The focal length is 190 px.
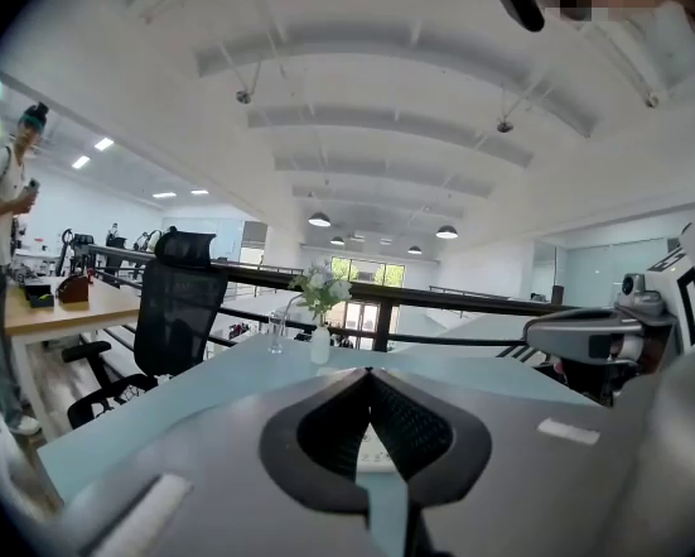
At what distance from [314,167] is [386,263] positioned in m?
3.745

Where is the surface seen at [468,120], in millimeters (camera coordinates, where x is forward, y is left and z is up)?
(2052, -1796, 2428)

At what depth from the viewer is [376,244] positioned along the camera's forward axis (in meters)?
6.184

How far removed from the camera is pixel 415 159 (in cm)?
329.8

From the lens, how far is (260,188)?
156.29 inches

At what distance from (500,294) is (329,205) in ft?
17.133

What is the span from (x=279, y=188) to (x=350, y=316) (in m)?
5.398

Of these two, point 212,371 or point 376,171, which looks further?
point 376,171

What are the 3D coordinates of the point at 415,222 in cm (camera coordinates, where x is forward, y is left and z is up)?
(551.5, -208.6, 172.3)

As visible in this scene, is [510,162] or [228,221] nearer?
[510,162]

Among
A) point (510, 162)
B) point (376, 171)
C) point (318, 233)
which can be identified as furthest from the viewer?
point (318, 233)

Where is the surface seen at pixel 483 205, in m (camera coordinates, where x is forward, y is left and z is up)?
(3.945, -3.420, 1.864)

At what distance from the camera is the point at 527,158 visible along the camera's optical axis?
2.226 m

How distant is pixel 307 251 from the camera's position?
6815 millimetres

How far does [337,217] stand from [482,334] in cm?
514.6

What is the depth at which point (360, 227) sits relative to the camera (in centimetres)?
597.9

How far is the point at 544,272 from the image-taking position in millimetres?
3204

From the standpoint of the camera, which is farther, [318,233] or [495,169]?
[318,233]

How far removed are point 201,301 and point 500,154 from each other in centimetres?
433.7

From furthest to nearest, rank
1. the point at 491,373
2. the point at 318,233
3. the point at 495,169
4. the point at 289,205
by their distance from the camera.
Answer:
the point at 318,233
the point at 289,205
the point at 495,169
the point at 491,373

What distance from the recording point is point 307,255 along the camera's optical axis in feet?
22.213

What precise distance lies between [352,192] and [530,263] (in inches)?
181.27

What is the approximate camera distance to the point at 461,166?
306.6 centimetres
